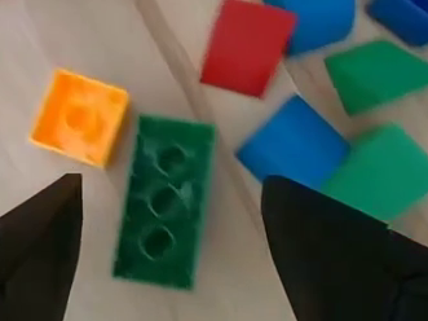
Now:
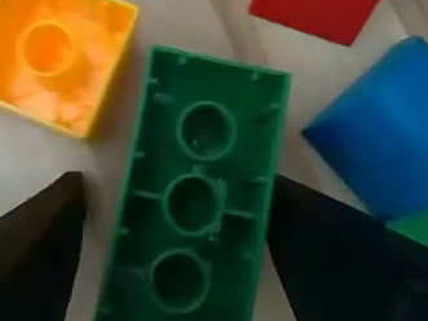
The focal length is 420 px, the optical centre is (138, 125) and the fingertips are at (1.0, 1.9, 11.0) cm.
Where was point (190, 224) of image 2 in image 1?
[163, 212]
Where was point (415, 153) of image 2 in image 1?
[293, 164]
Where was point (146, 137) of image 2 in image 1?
[138, 165]
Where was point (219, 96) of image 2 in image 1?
[178, 140]
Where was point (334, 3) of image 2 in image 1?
[245, 77]
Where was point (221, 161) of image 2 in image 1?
[181, 176]
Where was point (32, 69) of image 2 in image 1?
[71, 128]
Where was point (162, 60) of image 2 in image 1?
[145, 122]
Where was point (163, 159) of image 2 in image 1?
[148, 177]
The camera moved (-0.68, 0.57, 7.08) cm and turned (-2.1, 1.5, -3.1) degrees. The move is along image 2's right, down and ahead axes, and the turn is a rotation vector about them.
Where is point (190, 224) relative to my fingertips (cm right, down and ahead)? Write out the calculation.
Match in image 1: (163, 212)
Lens distortion: small
With the camera's turn undone = (163, 212) rotated by (2.1, -1.5, 3.1) degrees = (148, 197)
Disparity in x = 148 - 190 = -42 px
Pixels from centre = 148 - 138 = 10 px
Depth = (focal length × move right - pixels from centre × move ahead) / disparity = (420 × (-0.68) - 10 × 7.08) / (-42) = (-285.6 - 70.8) / (-42) = -356.4 / (-42) = 8.5 cm
Right of the camera = (x - centre x) × depth / focal length = (190 - 138) × 8.5 / 420 = 1.1 cm
Down from the camera = (y - centre y) × depth / focal length = (224 - 125) × 8.5 / 420 = 2.0 cm
From the fingertips = (right, down, depth) - fingertips = (1.1, 2.0, 8.5) - (1.0, 1.9, 11.0) = (0.1, 0.1, -2.5) cm
Would the fingertips close on that exact spot? yes
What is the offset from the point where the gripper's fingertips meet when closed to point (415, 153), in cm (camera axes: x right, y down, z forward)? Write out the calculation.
Match in image 1: (293, 164)
Lens distortion: small
With the camera's turn undone = (293, 164) rotated by (2.1, -1.5, 3.1) degrees = (278, 156)
Disparity in x = 278 - 415 = -137 px
Pixels from centre = 278 - 138 = 140 px
Depth = (focal length × move right - pixels from centre × move ahead) / disparity = (420 × (-0.68) - 140 × 7.08) / (-137) = (-285.6 - 991.2) / (-137) = -1276.8 / (-137) = 9.3 cm
Right of the camera = (x - centre x) × depth / focal length = (415 - 138) × 9.3 / 420 = 6.1 cm
Down from the camera = (y - centre y) × depth / focal length = (153 - 125) × 9.3 / 420 = 0.6 cm
From the fingertips = (right, down, depth) - fingertips = (6.1, 0.6, 9.3) - (1.0, 1.9, 11.0) = (5.1, -1.3, -1.7) cm
Would the fingertips close on that exact spot? no
